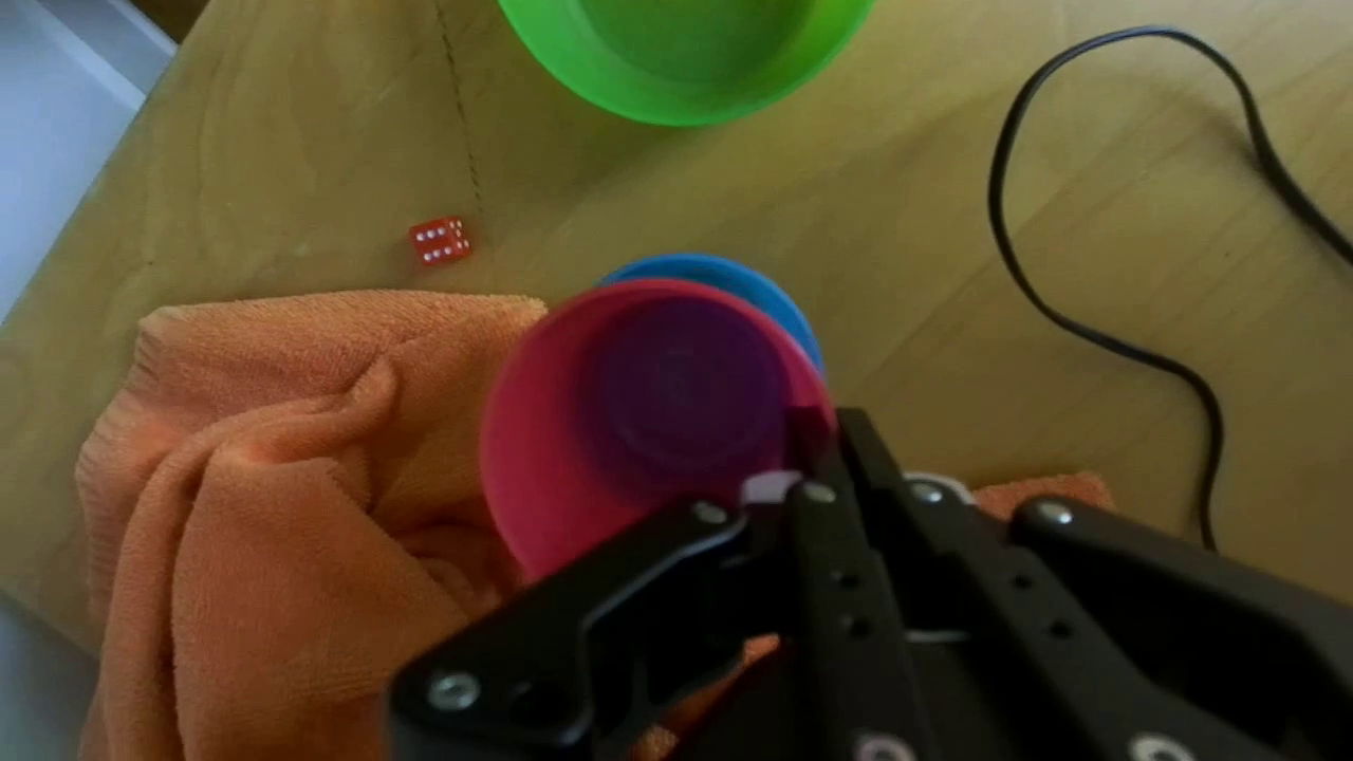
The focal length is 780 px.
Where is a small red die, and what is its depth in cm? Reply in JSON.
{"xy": [440, 241], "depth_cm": 27.7}
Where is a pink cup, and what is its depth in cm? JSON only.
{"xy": [571, 434], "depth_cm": 19.5}
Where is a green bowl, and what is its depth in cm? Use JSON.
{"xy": [688, 53], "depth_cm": 26.6}
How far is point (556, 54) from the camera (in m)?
0.236
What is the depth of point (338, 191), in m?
0.290
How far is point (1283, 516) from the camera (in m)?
0.296
